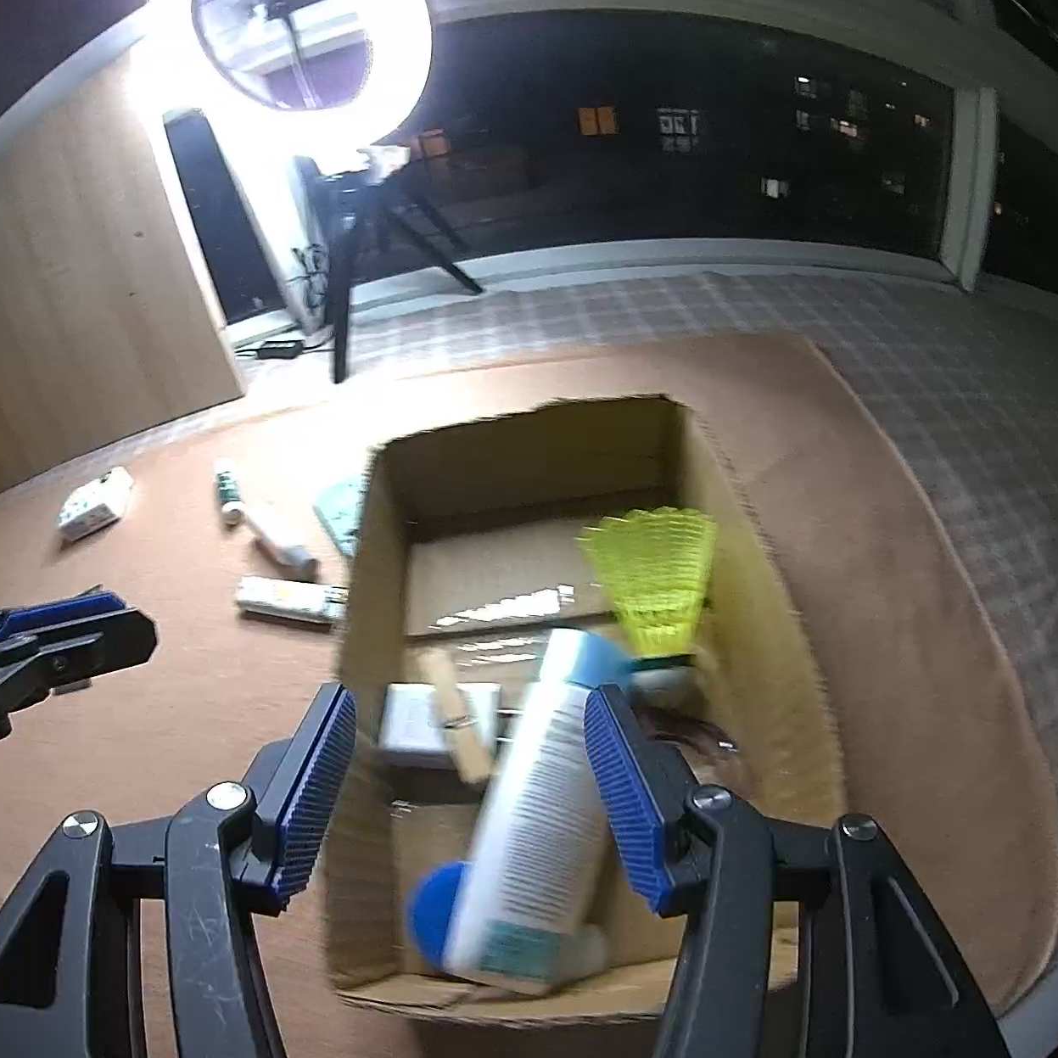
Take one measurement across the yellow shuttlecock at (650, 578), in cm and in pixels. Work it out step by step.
True size ≈ 6.2 cm
Edge pixels: (643, 510), (660, 659)
Size in pixels = √((660 - 643)² + (659 - 510)²) = 150 px
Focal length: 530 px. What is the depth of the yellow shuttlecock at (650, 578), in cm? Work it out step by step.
Depth = focal length · true size / size in pixels = 530 · 6.2 / 150 = 21.9 cm
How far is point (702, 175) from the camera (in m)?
0.418
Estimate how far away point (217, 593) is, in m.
0.317
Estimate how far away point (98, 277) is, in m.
0.375
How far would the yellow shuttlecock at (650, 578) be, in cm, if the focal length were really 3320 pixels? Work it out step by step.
Depth = focal length · true size / size in pixels = 3320 · 6.2 / 150 = 137.2 cm
